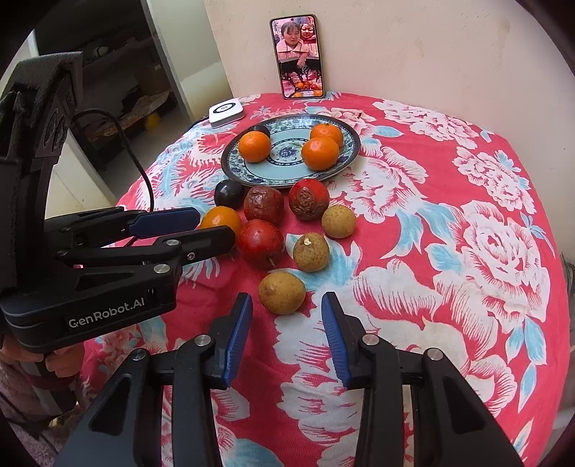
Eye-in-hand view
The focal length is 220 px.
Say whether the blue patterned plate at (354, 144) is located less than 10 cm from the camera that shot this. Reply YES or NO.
NO.
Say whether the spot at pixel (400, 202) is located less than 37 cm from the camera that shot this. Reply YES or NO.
YES.
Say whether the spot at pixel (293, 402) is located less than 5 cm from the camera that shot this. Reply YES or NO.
NO.
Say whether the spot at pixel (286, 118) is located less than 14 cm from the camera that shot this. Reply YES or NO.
NO.
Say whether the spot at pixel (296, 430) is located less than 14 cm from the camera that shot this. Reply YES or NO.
YES.
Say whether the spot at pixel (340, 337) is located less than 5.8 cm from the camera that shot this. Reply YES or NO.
NO.
